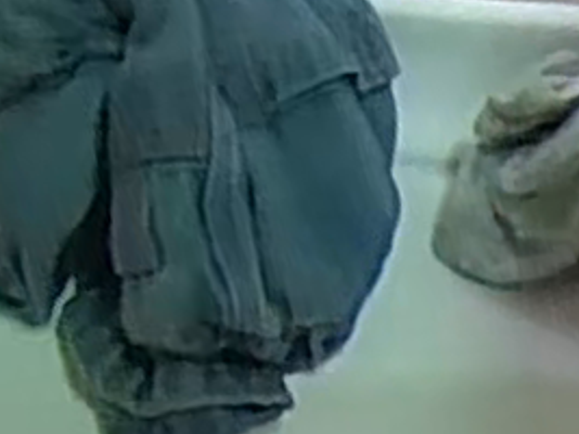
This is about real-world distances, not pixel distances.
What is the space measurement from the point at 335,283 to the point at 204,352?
0.151ft

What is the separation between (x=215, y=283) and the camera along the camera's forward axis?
1.537ft

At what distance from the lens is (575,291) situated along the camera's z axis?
52.5 cm

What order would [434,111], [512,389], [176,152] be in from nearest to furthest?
[176,152] → [512,389] → [434,111]

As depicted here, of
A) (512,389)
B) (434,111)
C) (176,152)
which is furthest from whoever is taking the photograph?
(434,111)

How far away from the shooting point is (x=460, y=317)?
1.725 ft

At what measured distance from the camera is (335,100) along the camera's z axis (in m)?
0.491

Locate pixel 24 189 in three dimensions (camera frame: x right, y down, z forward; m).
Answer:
(-0.085, -0.009, 0.503)

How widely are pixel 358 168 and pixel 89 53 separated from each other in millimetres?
91

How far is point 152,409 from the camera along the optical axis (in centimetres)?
47.9

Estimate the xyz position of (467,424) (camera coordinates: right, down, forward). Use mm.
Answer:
(59, 69, 514)

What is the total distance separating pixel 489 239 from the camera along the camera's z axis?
0.525m

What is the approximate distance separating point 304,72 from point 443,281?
3.80 inches

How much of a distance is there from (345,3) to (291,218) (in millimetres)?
89

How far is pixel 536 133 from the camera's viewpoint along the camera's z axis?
0.527 metres

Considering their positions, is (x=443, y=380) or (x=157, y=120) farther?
(x=443, y=380)

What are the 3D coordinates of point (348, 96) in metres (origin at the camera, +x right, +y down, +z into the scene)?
(0.019, -0.038, 0.494)

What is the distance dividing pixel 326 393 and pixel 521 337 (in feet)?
0.223

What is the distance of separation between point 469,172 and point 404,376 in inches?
2.96

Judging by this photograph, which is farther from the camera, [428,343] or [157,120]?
[428,343]

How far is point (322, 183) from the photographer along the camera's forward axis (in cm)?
48.7

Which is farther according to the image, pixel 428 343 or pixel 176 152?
pixel 428 343

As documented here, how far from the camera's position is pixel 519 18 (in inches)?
22.27
